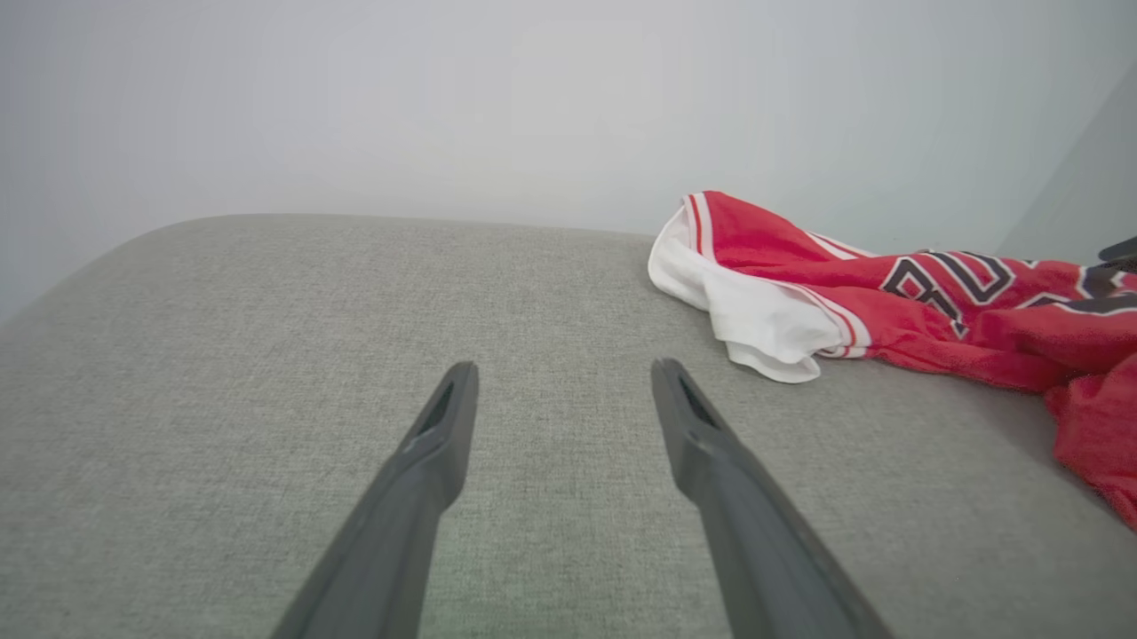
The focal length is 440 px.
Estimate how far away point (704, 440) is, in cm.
7.8
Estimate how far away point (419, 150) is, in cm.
48.7
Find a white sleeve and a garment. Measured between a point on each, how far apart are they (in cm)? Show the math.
White sleeve: at (771, 325), depth ~ 23.0 cm
Garment: at (1020, 325), depth ~ 21.2 cm
Offset across the image ~ 12.2 cm
Depth offset = 23.0 - 21.2 = 1.8 cm
Distance = sqrt(offset across the image**2 + depth offset**2) = sqrt(12.2**2 + 1.8**2) = 12.3 cm
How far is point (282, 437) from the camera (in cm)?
18.3
